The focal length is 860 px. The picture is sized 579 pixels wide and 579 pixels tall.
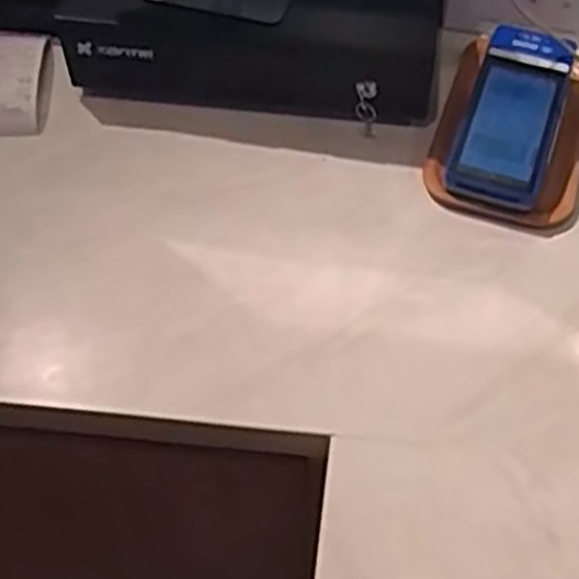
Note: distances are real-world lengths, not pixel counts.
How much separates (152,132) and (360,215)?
0.676 feet

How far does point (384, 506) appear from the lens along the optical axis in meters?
0.586

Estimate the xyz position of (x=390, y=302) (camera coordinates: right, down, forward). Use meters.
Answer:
(0.082, 0.010, 0.689)

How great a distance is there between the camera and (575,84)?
2.641 feet

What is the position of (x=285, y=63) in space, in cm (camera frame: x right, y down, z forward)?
(-0.4, -21.4, 80.3)

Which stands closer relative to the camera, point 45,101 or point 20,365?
point 20,365

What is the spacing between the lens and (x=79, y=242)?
0.723 m

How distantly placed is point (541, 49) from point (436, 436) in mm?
384

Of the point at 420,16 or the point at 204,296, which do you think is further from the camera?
the point at 420,16

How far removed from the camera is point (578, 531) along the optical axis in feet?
1.889

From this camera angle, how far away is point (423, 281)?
0.698 m

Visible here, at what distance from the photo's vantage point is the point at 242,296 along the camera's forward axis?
0.692m

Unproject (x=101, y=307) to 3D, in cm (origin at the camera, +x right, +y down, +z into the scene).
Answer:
(-14.6, 1.3, 68.9)

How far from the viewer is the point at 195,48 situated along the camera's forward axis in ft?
2.559

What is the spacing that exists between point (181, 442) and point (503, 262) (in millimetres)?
296

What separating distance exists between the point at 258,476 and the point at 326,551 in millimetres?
617

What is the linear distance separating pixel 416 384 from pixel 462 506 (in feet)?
0.319

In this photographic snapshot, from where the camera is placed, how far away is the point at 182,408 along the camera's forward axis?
63.3 centimetres

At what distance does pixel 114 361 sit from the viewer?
0.661 m

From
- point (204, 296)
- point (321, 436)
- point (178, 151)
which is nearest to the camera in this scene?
point (321, 436)

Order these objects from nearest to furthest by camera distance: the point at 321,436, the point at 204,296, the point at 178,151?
the point at 321,436 < the point at 204,296 < the point at 178,151

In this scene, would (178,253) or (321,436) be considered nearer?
(321,436)

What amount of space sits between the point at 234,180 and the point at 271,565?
704mm
